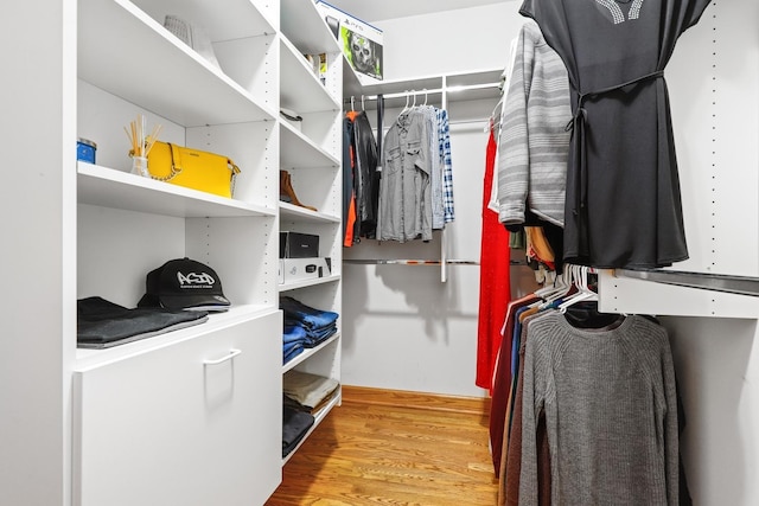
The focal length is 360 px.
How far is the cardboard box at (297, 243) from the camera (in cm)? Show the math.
Edge pixels: (279, 245), (319, 245)
Real size ≈ 16.0 cm
Apparent size = 319 − 279 = 40 px
Distance from the camera = focal length × real size / apparent size = 360 × 16.0 / 40 = 144.0 cm
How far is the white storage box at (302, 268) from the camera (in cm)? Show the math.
Edge pixels: (279, 271), (331, 269)
Real size ≈ 21.2 cm
Apparent size = √((331 − 279)² + (271 − 269)²) = 52 px
Distance from the camera = focal length × real size / apparent size = 360 × 21.2 / 52 = 146.8 cm
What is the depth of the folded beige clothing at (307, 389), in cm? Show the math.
Edge pixels: (283, 375), (337, 387)
Real size ≈ 25.5 cm
Apparent size = √((337 − 283)² + (387 − 375)²) = 55 px
Distance from the camera = focal length × real size / apparent size = 360 × 25.5 / 55 = 166.9 cm
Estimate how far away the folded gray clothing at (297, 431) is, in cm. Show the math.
Edge pixels: (286, 405), (284, 458)
Real size ≈ 19.9 cm
Apparent size = √((286 − 284)² + (458 − 405)²) = 53 px
Distance from the camera = focal length × real size / apparent size = 360 × 19.9 / 53 = 135.2 cm
